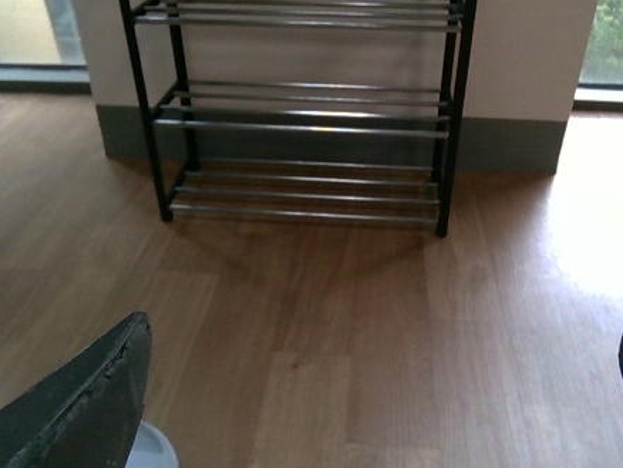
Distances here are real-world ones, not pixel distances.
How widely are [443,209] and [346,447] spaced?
446 millimetres

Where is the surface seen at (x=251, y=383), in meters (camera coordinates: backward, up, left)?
(-0.720, -0.186, 0.075)

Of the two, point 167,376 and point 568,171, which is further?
point 568,171

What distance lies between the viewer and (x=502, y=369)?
28.51 inches

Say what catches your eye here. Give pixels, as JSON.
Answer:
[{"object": "shoe rack", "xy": [299, 7]}]

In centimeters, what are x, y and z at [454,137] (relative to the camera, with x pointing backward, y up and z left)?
(-87.9, 15.3, -22.6)

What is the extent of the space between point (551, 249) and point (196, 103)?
28.57 inches

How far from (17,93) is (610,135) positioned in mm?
1489

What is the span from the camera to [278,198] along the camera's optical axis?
1069mm

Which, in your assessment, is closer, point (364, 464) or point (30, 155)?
point (364, 464)

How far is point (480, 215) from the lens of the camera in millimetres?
1009

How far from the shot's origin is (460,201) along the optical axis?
41.18 inches

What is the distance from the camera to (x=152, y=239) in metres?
0.967

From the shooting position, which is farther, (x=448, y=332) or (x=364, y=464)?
(x=448, y=332)

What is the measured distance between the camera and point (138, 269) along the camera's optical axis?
904 millimetres

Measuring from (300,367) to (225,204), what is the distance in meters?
0.415

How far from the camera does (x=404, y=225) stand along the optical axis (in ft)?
3.244

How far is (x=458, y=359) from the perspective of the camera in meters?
0.739
